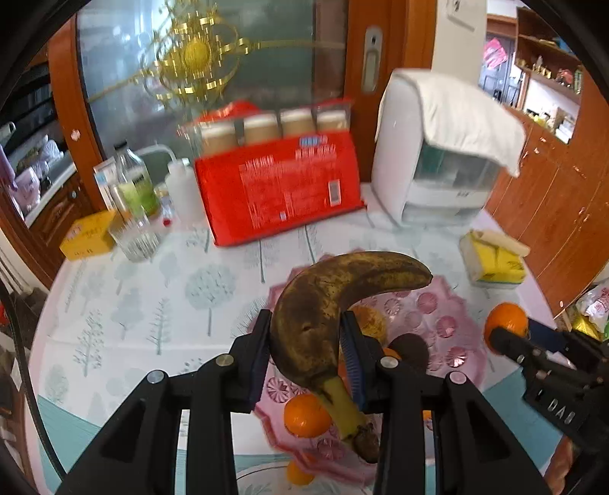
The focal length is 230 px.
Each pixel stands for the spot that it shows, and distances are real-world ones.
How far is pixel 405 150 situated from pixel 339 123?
12.2cm

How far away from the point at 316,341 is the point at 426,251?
372 millimetres

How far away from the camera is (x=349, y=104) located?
35.8cm

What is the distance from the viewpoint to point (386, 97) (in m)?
0.332

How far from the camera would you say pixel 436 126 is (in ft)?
0.802

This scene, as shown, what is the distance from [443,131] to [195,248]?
449 mm

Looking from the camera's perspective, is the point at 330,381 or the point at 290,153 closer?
the point at 330,381

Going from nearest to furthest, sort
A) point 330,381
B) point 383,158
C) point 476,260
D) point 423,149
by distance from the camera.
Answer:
1. point 330,381
2. point 423,149
3. point 476,260
4. point 383,158

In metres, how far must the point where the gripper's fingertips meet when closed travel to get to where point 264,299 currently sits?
0.210

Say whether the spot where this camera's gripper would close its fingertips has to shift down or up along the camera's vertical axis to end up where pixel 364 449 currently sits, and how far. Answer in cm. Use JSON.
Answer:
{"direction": "down", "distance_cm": 4.0}

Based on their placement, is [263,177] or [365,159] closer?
[263,177]

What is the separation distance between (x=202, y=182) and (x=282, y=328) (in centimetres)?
29.6

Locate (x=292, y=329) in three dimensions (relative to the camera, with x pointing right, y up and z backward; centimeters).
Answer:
(-0.5, -3.4, -10.9)

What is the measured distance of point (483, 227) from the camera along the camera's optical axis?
445mm

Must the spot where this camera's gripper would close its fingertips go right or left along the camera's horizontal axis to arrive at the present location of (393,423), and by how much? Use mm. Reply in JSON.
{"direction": "right", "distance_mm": 25}

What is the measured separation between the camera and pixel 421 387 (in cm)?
6.6

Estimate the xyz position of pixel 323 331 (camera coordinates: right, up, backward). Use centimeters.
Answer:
(1.0, -3.5, -10.8)

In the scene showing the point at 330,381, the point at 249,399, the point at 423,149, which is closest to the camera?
the point at 249,399

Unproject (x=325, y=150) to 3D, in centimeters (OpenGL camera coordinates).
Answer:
(3.8, 17.8, -35.8)

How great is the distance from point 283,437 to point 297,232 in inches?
13.05

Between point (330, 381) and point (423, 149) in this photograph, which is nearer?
point (330, 381)

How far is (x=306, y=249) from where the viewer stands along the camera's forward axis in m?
0.396

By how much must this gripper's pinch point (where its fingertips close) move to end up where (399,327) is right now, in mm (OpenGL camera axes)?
(131, -59, -158)

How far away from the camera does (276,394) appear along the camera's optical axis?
206 mm

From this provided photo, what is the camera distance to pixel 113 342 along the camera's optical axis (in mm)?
265

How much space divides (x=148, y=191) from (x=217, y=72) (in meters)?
0.288

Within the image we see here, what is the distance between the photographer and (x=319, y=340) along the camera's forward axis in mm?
105
